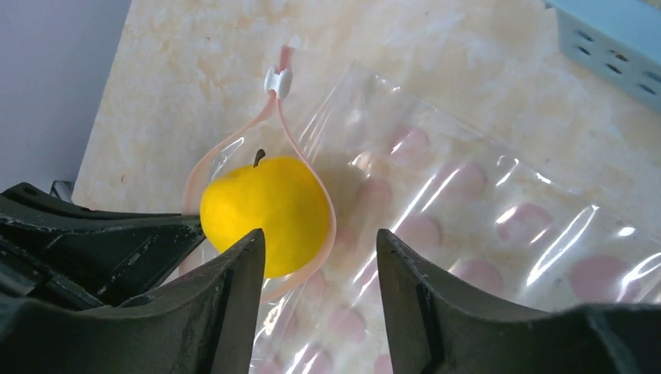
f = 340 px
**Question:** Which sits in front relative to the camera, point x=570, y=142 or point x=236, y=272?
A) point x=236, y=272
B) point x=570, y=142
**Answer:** A)

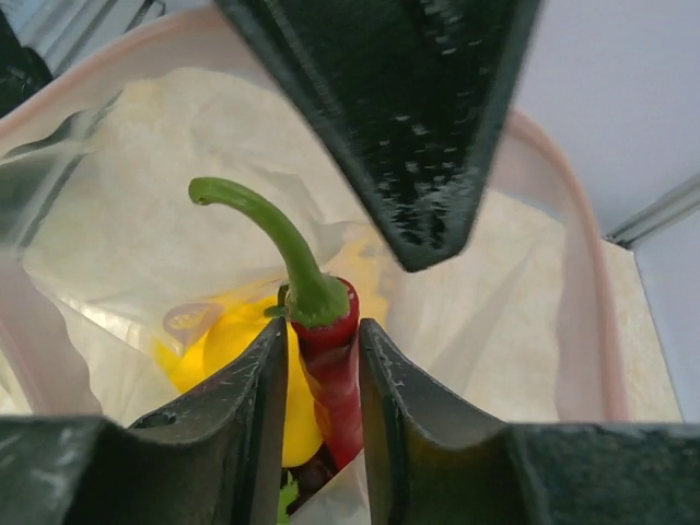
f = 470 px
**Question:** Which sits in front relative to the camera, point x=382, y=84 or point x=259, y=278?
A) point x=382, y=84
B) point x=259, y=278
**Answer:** A)

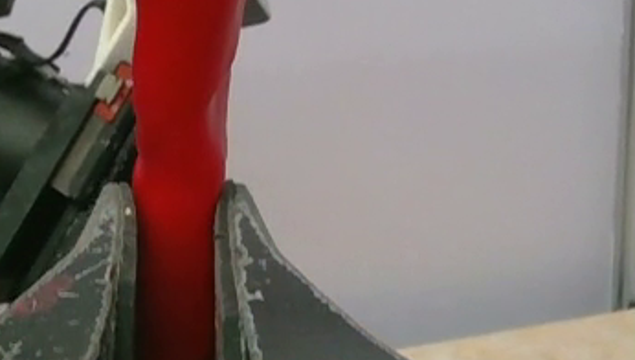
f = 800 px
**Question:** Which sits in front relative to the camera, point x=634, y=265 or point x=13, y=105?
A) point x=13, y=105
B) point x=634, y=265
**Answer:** A)

